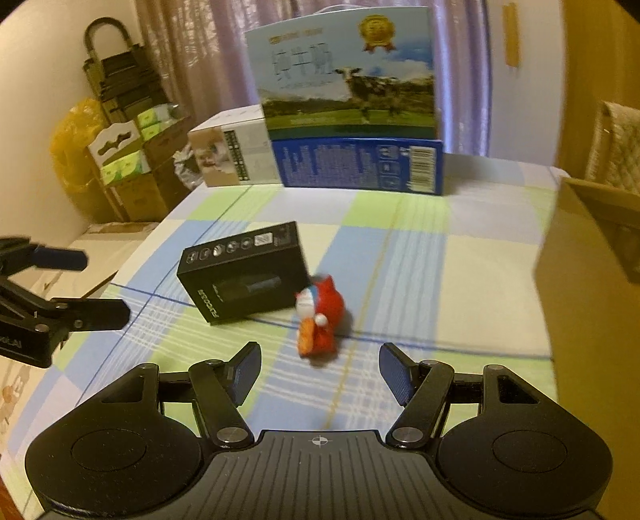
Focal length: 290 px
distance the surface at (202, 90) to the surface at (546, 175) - 172.6 centimeters.
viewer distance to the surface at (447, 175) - 47.9 centimeters.
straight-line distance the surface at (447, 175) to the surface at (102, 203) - 153.1 centimeters.
